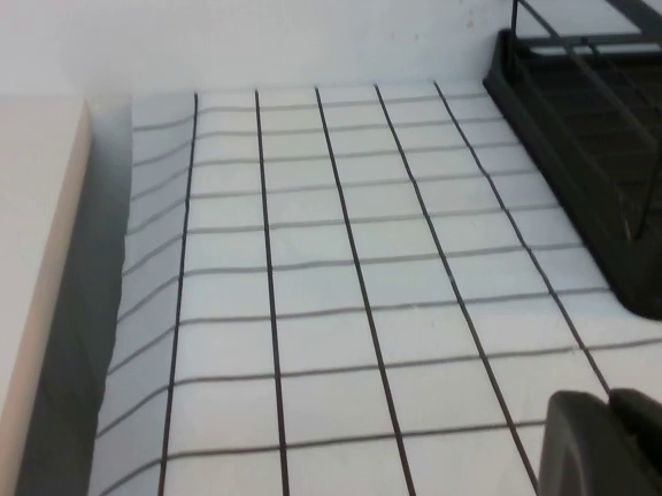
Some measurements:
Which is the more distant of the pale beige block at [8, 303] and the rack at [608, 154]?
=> rack
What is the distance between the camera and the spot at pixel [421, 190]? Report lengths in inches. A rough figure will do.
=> 18
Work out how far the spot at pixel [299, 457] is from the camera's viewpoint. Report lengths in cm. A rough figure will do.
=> 29
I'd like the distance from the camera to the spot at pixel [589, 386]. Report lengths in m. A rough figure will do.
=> 0.32
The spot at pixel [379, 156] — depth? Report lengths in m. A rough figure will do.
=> 0.50
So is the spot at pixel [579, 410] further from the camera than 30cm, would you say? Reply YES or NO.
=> NO.
